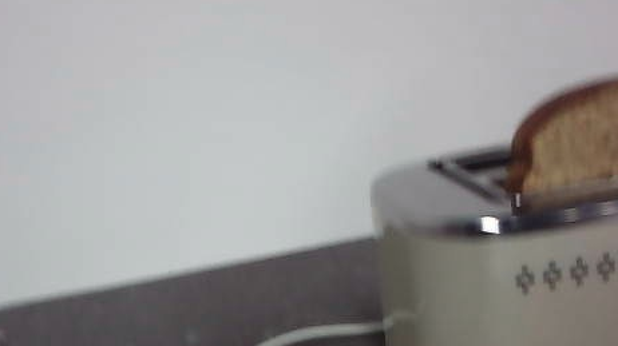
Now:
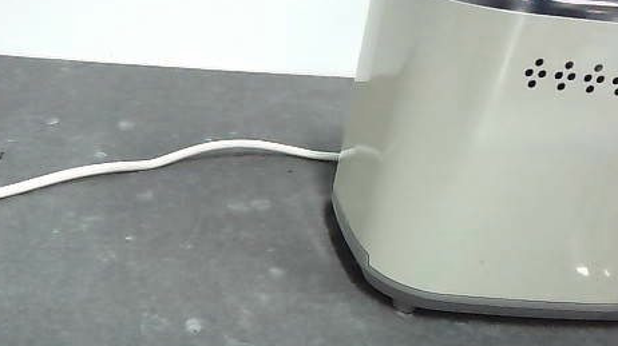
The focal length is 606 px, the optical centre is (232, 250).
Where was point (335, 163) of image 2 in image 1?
[383, 336]
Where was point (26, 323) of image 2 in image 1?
out of view
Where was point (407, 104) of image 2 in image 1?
[426, 314]
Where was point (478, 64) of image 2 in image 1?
[473, 280]
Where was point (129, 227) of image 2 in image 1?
out of view
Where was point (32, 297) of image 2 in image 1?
out of view
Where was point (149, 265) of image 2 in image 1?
out of view
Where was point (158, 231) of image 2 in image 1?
out of view
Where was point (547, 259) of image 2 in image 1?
out of view
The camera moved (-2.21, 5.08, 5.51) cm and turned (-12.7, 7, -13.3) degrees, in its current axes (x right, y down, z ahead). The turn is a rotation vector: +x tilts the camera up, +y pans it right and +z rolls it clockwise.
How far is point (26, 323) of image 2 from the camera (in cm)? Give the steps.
Match in image 1: out of view, so can't triangulate
Estimated depth ≈ 32.1 cm
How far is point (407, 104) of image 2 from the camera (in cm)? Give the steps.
Match in image 1: (426, 314)
Lens distortion: small
Without the rotation = (426, 314) rotated by (12.7, -7, 13.3) degrees = (343, 213)
Parallax in y = 213 - 104 = 109 px
Pixels from centre = 213 - 250 = -37 px
Depth = (focal length * move down - pixels from centre * move ahead) / parallax = (606 * 5.08 - (-37) * 5.51) / 109 = (3078.48 - (-203.87)) / 109 = 3282.35 / 109 = 30.1 cm
